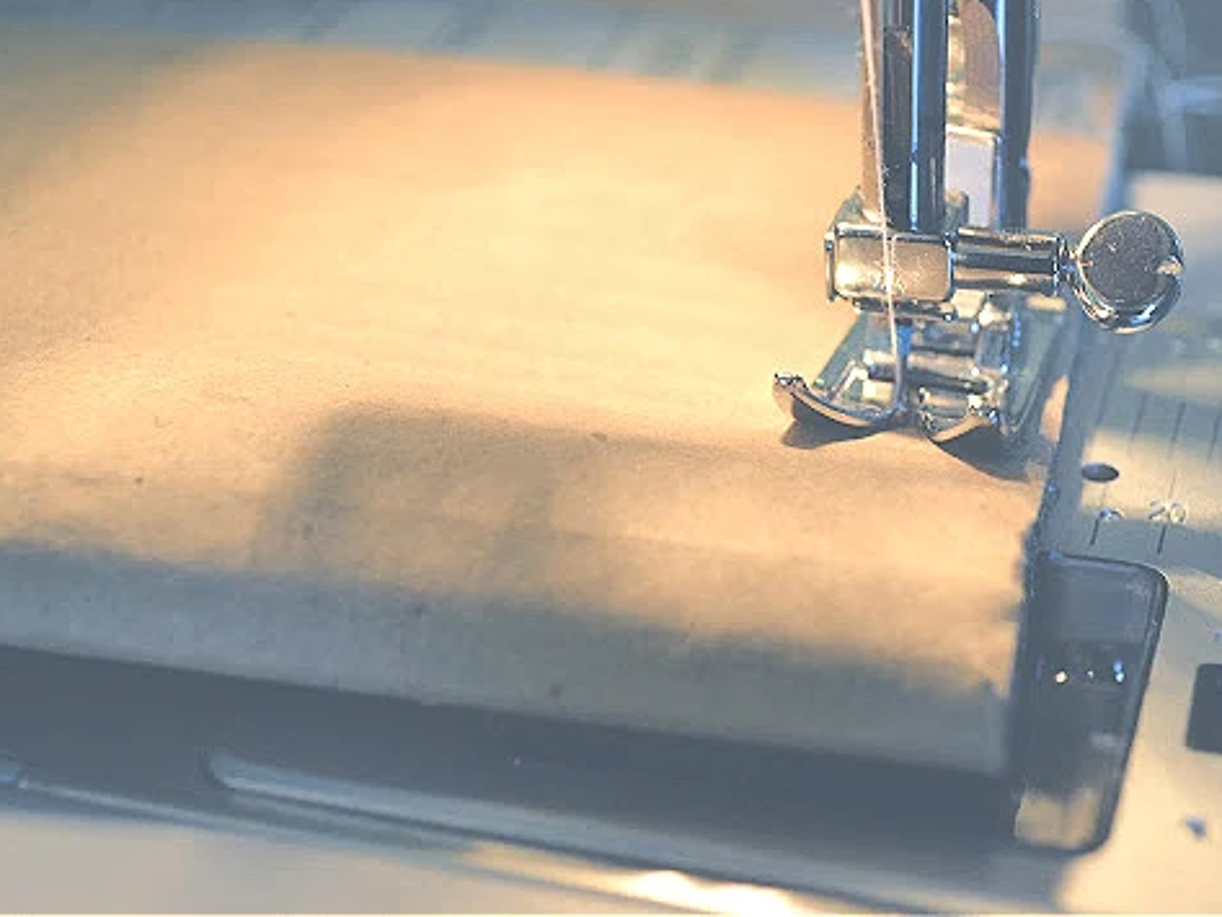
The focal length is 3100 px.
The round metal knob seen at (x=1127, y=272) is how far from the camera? 23.3 cm
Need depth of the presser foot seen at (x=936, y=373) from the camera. 25.3 cm
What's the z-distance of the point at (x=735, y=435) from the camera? 24.6 cm
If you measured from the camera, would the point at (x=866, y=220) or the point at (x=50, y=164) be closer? the point at (x=866, y=220)
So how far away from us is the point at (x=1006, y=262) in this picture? 23.6 cm
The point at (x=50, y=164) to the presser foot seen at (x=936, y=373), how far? 9.6 cm
